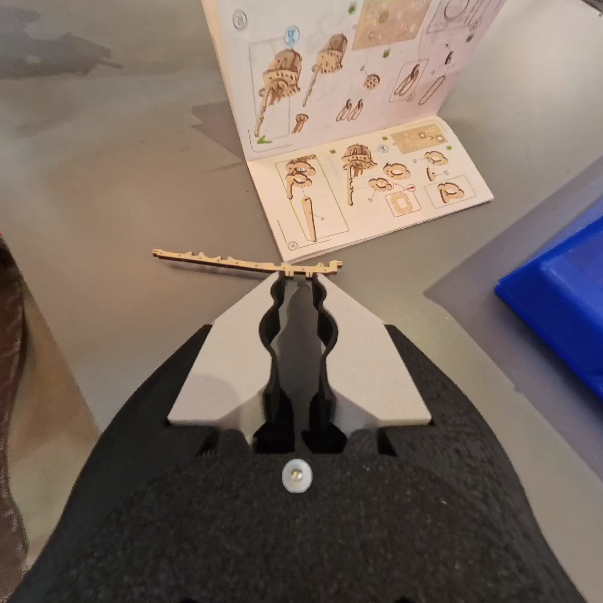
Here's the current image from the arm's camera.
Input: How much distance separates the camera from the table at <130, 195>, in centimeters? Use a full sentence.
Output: From where the picture was taken, the table at <130, 195> is about 17.8 cm away.
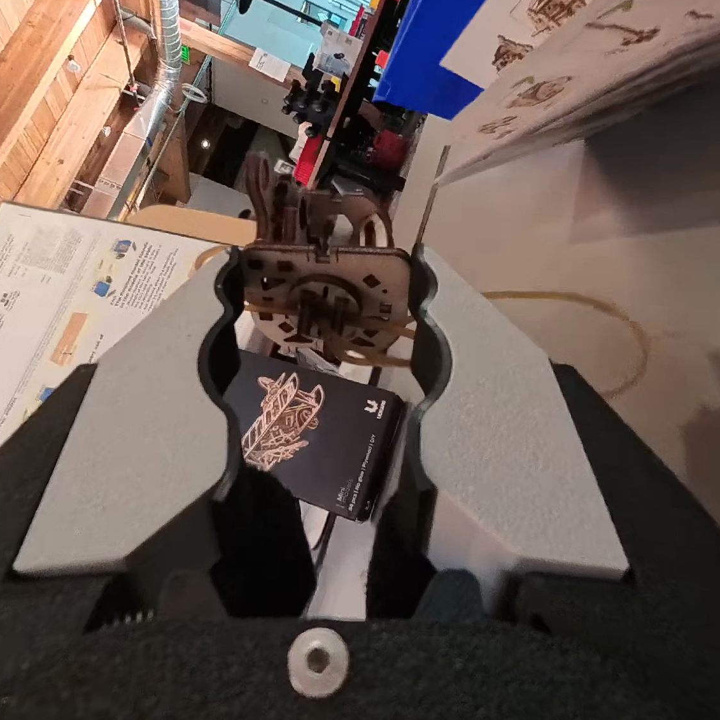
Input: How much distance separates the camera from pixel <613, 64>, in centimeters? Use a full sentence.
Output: From where the picture was taken, pixel <613, 64> is about 14.9 cm away.
